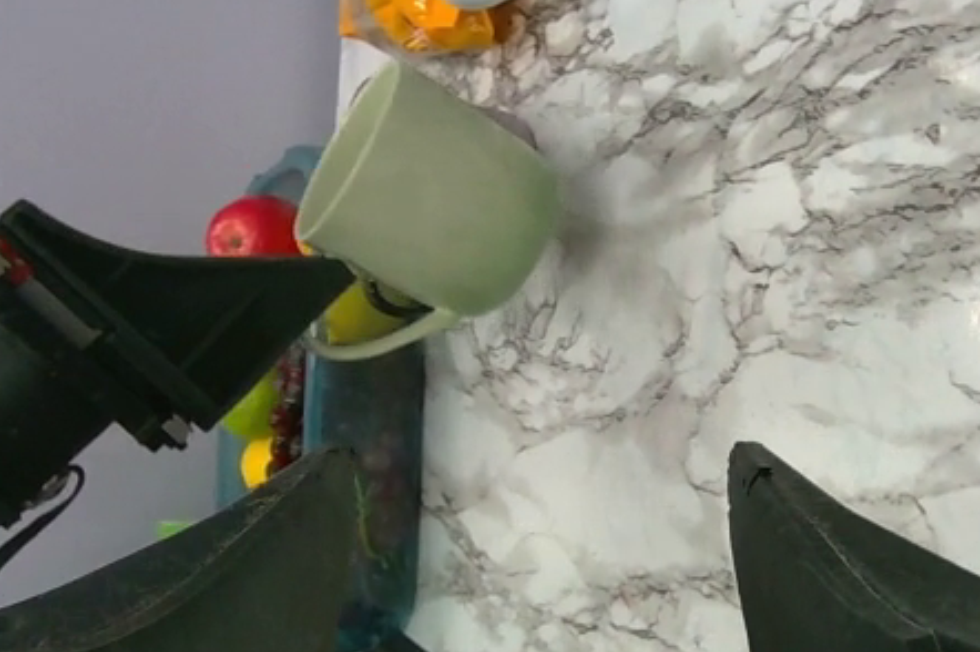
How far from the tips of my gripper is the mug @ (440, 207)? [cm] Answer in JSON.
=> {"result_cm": 22.3}
